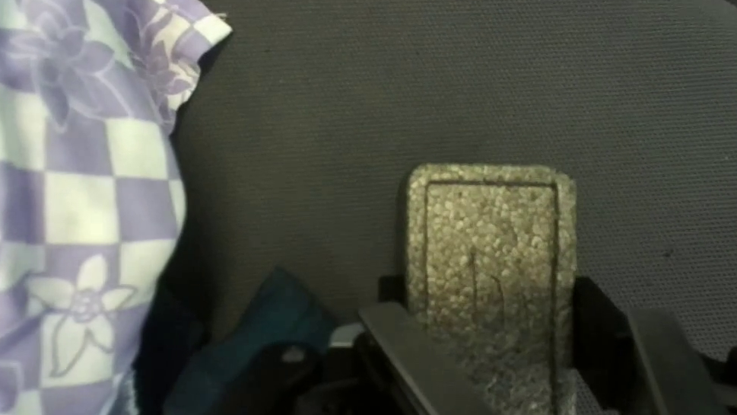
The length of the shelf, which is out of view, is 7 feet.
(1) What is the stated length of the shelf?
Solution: 7 feet
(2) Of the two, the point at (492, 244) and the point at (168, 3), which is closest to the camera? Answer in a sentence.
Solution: The point at (492, 244) sits closer.
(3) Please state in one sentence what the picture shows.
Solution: The picture shows a gripper's dark jaws around a speckled rectangular block over a dark grey woven surface, with patterned fabric to the left.
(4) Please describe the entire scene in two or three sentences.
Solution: A speckled, rectangular block with rounded corners and a grooved border is positioned between the dark jaws of a gripper. Behind it is a dark grey woven surface. A purple and white checkered fabric with a floral pattern lies on the left, and a piece of dark teal material is visible near the bottom.
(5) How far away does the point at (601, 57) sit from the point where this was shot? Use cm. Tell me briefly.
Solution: Estimated at 20.0 centimetres.
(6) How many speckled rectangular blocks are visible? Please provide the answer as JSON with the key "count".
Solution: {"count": 1}
